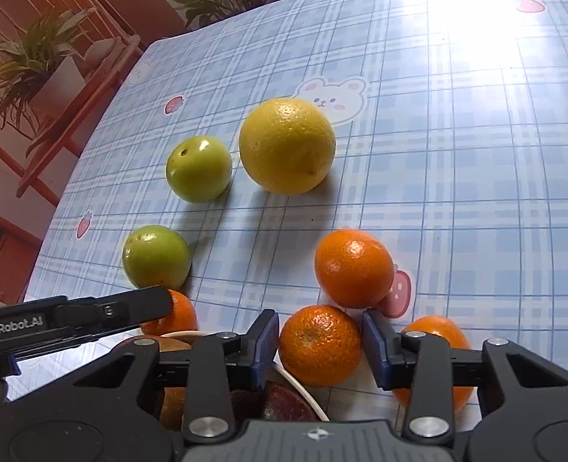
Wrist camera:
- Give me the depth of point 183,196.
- Point 183,196 appears at a camera distance of 25.7 cm.
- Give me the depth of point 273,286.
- Point 273,286 appears at a camera distance of 21.7 cm.
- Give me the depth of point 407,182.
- Point 407,182 appears at a camera distance of 20.3 cm.
